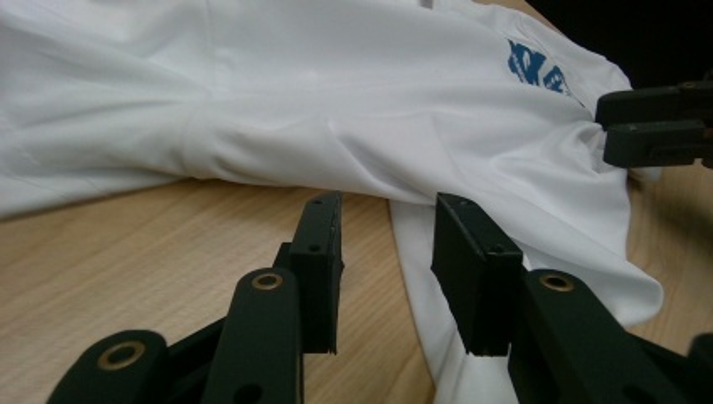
Operator: Would you say the spot at [557, 172] is behind the spot at [64, 212], depth-wise, from the camera's view? Reply YES or NO.
Robot: YES
Operator: How much more remote from the camera is the spot at [575, 180] than the spot at [137, 297] in cm? Answer in a sentence.
Robot: The additional distance from the camera to the spot at [575, 180], beyond the spot at [137, 297], is 8.5 centimetres.
Operator: Nearer to camera: the spot at [47, 327], or the spot at [84, 79]? Answer in a sentence.
Robot: In the comparison between the spot at [47, 327] and the spot at [84, 79], the closer to the camera is the spot at [47, 327].
